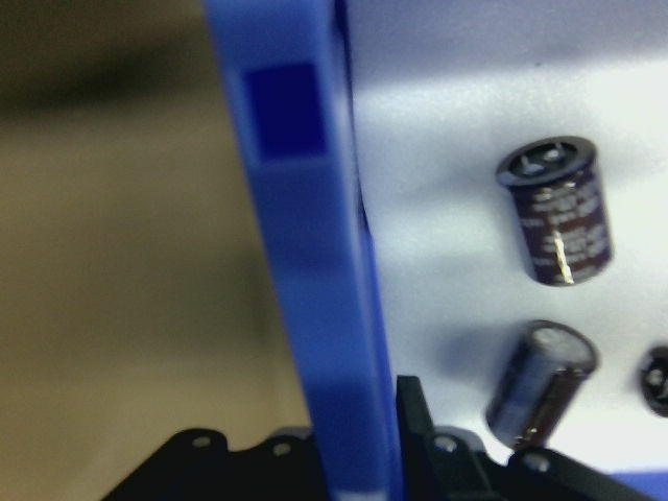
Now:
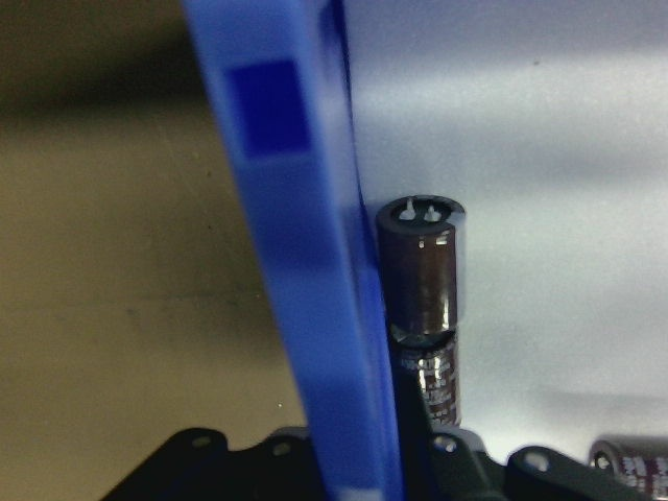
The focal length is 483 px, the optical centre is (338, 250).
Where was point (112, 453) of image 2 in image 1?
hidden
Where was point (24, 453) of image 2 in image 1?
hidden
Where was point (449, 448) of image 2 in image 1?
on the gripper
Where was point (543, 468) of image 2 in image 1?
on the gripper
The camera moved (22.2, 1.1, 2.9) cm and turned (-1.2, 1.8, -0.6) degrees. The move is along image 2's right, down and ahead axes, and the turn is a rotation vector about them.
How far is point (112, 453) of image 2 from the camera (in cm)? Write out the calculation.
In image 1: hidden, so can't triangulate
Depth by eye ≈ 34.0 cm
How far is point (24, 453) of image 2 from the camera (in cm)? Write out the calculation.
In image 1: hidden, so can't triangulate
Depth by eye ≈ 33.2 cm
